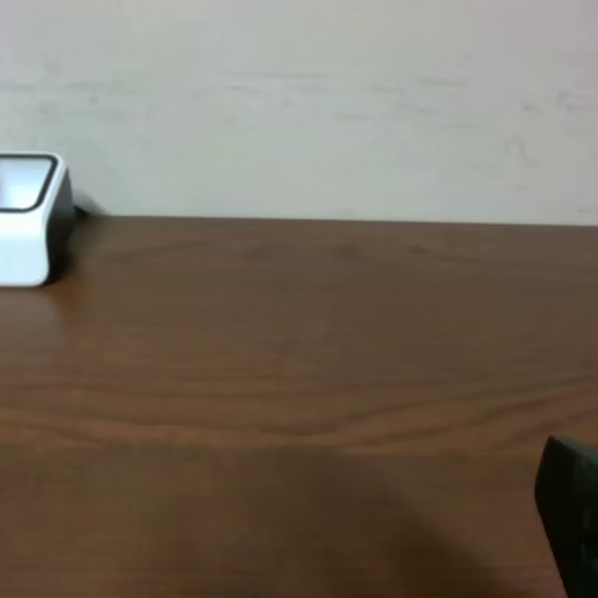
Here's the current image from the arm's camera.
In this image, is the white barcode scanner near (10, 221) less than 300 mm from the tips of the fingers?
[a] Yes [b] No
b
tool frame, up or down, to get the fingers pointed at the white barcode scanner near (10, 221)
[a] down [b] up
a
